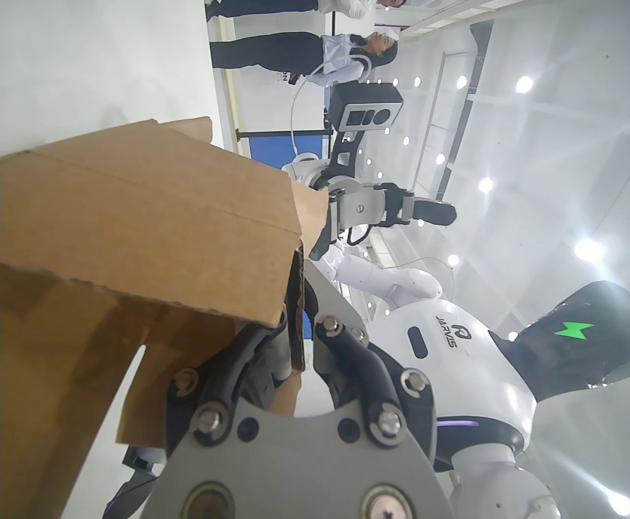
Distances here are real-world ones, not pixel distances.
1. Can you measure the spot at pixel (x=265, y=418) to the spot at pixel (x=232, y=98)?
roughly 315.1 cm
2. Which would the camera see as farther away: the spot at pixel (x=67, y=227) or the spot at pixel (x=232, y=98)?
It would be the spot at pixel (x=232, y=98).
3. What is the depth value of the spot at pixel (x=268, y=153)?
The camera is 286.1 cm from the spot at pixel (x=268, y=153).
